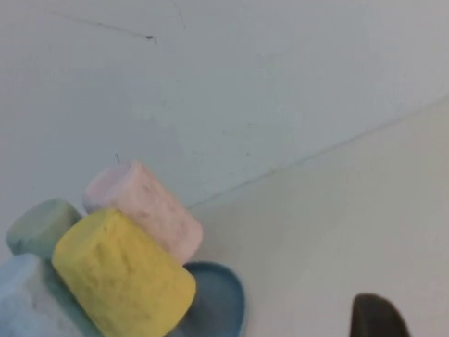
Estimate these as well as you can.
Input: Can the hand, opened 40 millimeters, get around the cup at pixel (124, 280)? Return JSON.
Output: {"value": false}
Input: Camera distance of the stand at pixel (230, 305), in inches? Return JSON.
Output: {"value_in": 18.5}
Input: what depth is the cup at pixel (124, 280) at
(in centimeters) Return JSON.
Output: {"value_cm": 37.7}
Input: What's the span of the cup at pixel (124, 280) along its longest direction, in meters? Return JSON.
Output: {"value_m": 0.102}
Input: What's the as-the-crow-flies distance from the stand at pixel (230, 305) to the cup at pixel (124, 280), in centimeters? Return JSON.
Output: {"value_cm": 12.3}
